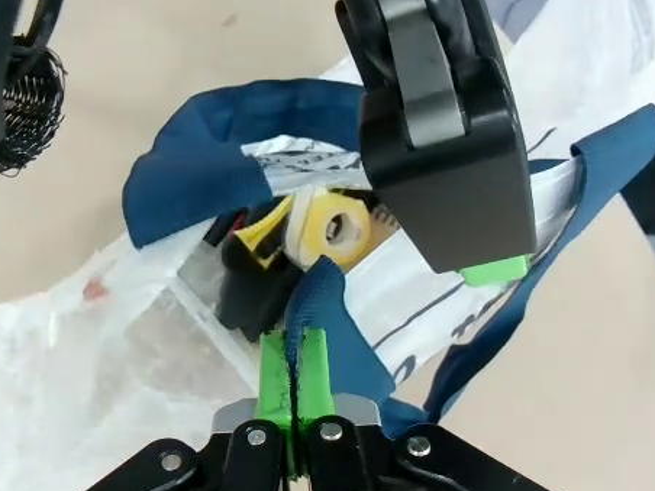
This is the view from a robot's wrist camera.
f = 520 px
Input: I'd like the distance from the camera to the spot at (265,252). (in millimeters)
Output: approx. 395 mm
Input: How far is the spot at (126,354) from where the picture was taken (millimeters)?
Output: approx. 382 mm
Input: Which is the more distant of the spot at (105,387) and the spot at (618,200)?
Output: the spot at (618,200)
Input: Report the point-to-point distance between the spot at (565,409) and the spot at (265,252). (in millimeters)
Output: approx. 333 mm
